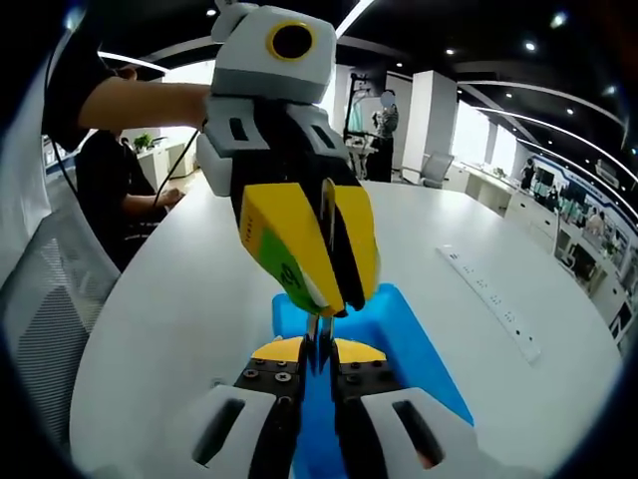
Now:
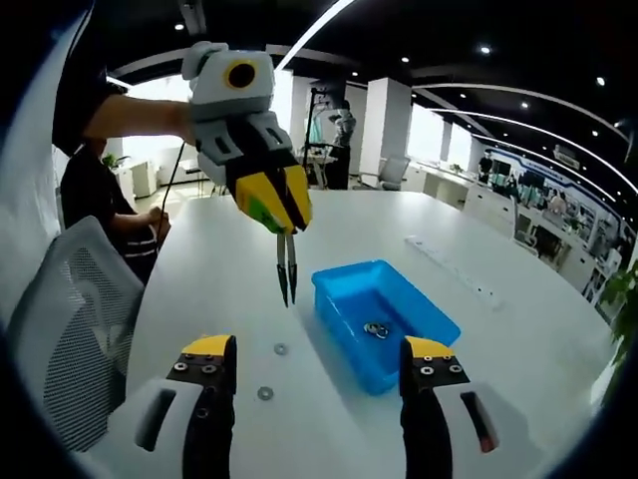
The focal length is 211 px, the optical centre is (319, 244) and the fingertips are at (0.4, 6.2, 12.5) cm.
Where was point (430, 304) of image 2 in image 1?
[443, 369]
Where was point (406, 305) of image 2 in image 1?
[413, 362]
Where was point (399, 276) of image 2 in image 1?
[409, 314]
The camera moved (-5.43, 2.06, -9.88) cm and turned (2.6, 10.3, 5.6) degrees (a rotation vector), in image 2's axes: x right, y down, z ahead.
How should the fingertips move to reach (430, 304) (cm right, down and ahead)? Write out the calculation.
In image 1: (443, 369)
Lens distortion: too large to triangulate
Depth by eye ~ 23.1 cm
Right of the camera ~ 13.8 cm
Down from the camera ~ 7.6 cm
Offset = (right, down, depth) - fingertips = (13.8, 7.6, 23.1) - (0.4, 6.2, 12.5) = (13.4, 1.4, 10.6) cm
Is that point where the fingertips would close? no
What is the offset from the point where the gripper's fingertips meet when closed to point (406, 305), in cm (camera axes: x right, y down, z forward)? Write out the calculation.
In image 1: (413, 362)
Lens distortion: too large to triangulate
Depth by eye ~ 26.7 cm
Right of the camera ~ 12.0 cm
Down from the camera ~ 8.5 cm
Offset = (right, down, depth) - fingertips = (12.0, 8.5, 26.7) - (0.4, 6.2, 12.5) = (11.6, 2.3, 14.2) cm
Is that point where the fingertips would close? no
